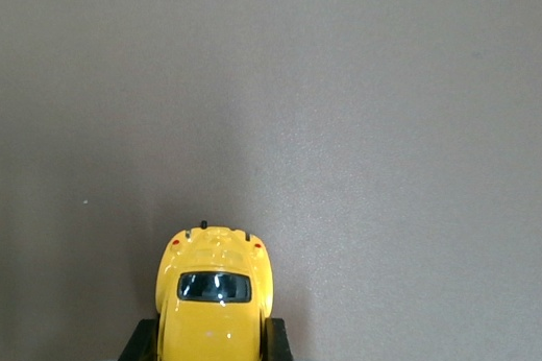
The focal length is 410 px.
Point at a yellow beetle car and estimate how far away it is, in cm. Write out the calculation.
Pixel: (215, 292)
Edge pixels: (160, 327), (263, 332)
Apparent span = √((263 - 160)² + (332 - 327)²) = 103 px
Actual span ≈ 3.3 cm
Distance = focal length × actual span / apparent span = 410 × 3.3 / 103 = 13.1 cm
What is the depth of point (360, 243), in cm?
17.3
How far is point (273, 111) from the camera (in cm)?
17.6
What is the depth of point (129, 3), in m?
0.178
